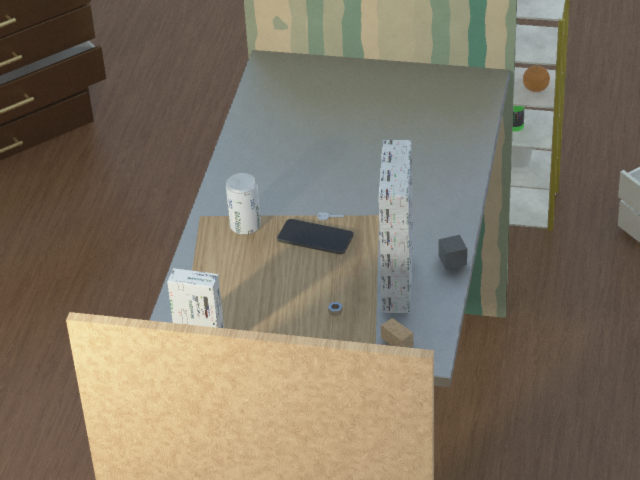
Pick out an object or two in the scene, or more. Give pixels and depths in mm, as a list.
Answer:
- block (452,252): 3675 mm
- box (195,298): 3468 mm

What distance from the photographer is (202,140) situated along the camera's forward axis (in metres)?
5.379

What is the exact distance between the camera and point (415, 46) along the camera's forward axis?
4.230 meters

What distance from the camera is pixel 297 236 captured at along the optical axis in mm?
3788

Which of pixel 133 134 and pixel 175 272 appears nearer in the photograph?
pixel 175 272

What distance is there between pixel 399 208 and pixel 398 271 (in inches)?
6.38

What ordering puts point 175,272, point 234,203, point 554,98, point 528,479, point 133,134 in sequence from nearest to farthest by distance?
point 175,272 < point 234,203 < point 528,479 < point 554,98 < point 133,134

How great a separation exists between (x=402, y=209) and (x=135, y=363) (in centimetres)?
61.7

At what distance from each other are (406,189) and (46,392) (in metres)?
1.548

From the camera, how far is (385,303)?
141.54 inches

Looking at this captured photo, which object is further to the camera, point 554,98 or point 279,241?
point 554,98

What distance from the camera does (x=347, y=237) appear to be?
3.779m

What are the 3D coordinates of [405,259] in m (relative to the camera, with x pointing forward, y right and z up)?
(3.514, 0.167, -0.038)

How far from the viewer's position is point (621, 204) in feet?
16.165

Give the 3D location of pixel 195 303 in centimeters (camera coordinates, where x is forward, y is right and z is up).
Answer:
(347.7, -24.1, -12.3)

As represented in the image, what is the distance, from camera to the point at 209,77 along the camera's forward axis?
18.442 ft

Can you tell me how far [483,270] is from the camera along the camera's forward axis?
465.1 cm

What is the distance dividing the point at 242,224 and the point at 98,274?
4.086 ft
